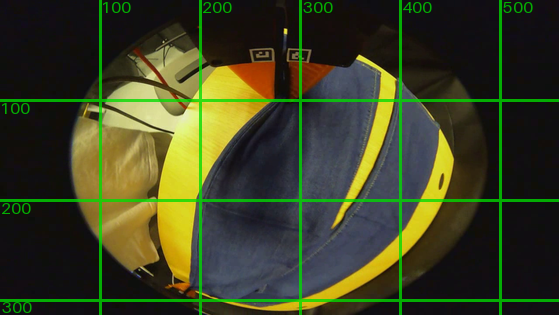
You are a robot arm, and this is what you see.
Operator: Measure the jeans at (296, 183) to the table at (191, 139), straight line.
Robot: 132 millimeters.
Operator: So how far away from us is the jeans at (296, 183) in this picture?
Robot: 139 millimeters.
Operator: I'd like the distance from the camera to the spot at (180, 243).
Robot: 142 millimeters.
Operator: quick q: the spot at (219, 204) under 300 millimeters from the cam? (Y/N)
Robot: Y.
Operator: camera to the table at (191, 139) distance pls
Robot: 141 millimeters.
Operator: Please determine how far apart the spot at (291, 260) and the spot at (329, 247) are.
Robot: 57 millimeters.
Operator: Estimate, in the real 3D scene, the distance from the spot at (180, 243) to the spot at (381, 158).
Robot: 336 millimeters.
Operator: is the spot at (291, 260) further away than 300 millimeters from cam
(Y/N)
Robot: N.
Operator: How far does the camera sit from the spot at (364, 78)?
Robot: 134 millimeters.
